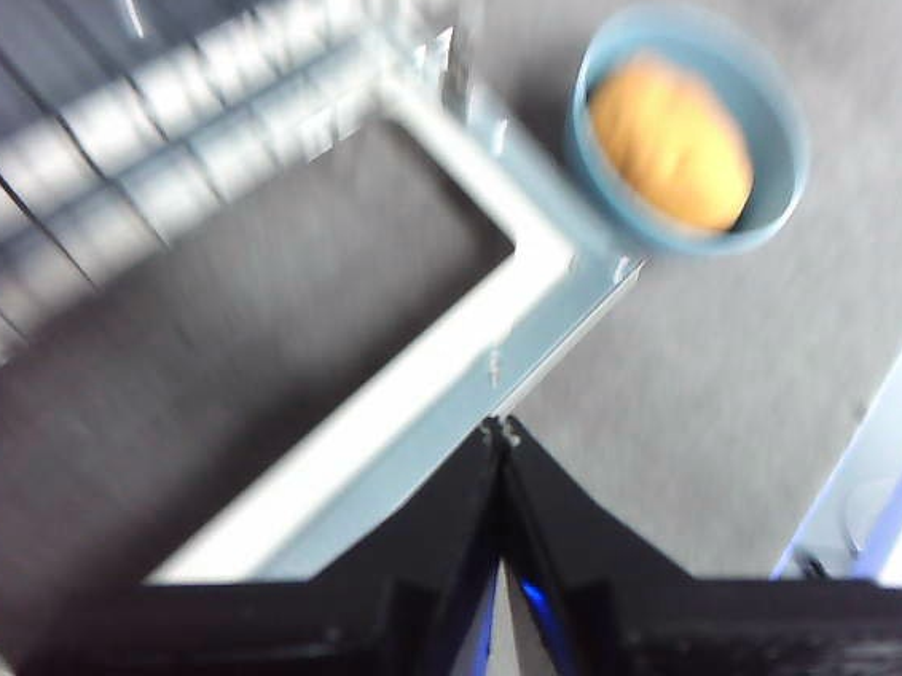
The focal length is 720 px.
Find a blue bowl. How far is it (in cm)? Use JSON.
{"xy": [698, 42], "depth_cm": 37.0}
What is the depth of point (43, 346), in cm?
27.5
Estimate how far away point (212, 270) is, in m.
0.30
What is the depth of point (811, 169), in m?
0.44
